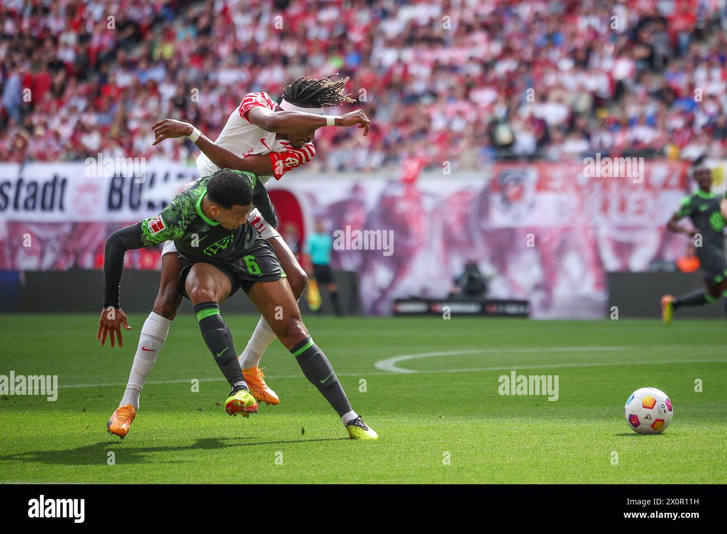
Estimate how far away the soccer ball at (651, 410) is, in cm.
671.9
